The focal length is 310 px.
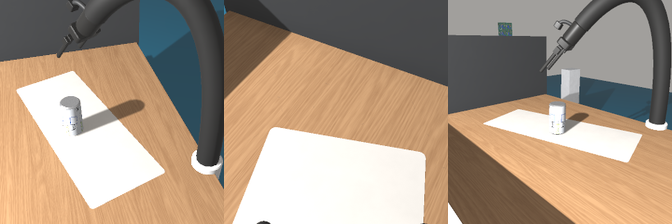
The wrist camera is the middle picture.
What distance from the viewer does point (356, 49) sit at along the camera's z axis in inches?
24.30

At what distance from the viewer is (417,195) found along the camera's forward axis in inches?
16.94

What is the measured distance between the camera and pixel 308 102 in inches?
21.30

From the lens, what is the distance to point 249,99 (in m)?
0.542

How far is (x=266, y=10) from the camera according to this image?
2.173 ft

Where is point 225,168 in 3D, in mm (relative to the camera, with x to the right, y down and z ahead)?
(-166, 85, 449)

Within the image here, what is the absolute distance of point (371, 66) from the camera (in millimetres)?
604

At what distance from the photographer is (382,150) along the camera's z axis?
0.479m

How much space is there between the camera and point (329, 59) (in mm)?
615

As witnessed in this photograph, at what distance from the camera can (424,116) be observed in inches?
20.74
